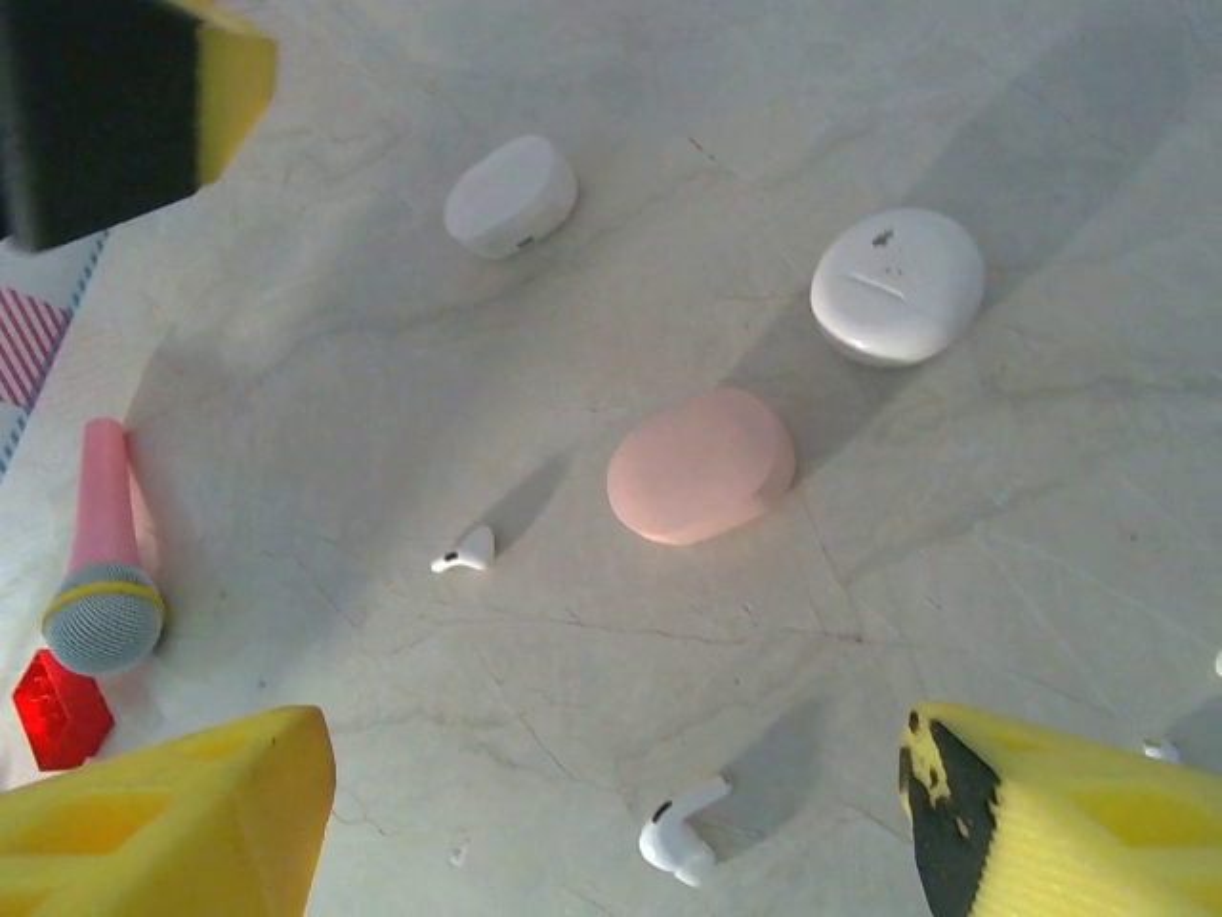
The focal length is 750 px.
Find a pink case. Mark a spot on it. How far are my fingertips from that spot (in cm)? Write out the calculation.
Where the fingertips would meet: at (614, 744), depth ≈ 9.3 cm
Pink case: at (707, 467), depth ≈ 22.8 cm
Forward = object depth - fingertip depth = 22.8 - 9.3 = 13.5 cm
Right of the fingertips ≈ 3.1 cm
Down from the fingertips ≈ -3.3 cm
Straight-line distance = √(forward² + right² + down²) = √(13.5² + 3.1² + (-3.3)²) = 14.2 cm
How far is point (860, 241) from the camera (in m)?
0.228
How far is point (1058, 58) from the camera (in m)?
0.234
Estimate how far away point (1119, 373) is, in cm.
20.1
